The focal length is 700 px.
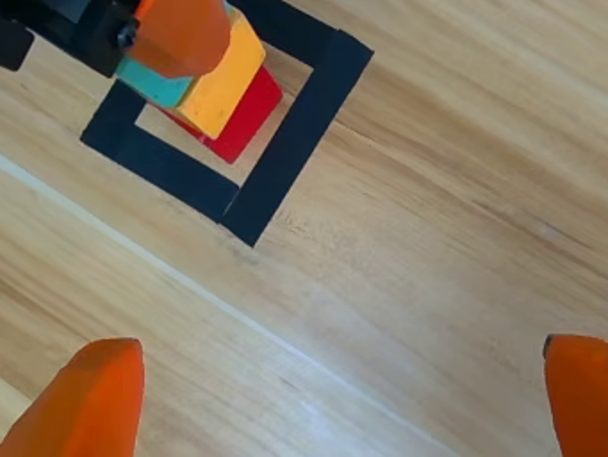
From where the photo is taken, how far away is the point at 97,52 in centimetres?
15.7

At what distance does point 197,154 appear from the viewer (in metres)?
0.331

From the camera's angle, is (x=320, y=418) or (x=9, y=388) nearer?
(x=320, y=418)

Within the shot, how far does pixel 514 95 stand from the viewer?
0.306m

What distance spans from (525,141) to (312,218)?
9.7 cm

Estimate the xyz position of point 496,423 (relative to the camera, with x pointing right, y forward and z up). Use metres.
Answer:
(0.082, 0.287, -0.082)

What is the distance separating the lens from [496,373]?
0.290 m

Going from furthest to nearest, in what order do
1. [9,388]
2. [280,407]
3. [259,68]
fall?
[9,388] → [280,407] → [259,68]

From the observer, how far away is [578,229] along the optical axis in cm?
29.2

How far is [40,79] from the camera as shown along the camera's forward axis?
353 mm

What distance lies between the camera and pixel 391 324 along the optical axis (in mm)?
302

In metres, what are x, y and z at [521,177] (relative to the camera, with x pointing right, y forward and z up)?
(0.093, 0.300, 0.021)

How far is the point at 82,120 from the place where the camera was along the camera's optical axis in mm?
345

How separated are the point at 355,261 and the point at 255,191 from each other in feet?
0.183

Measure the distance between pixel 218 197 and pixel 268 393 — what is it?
9.2 centimetres

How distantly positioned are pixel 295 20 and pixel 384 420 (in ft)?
0.602

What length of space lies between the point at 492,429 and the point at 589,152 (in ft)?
0.403

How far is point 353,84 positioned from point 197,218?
0.093 meters

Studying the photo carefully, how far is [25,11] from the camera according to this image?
16.1 centimetres

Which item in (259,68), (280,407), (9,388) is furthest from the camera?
(9,388)

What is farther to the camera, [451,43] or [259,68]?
[451,43]

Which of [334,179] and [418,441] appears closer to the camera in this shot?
[418,441]

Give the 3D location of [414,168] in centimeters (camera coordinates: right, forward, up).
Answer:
(4.8, 31.0, 2.5)
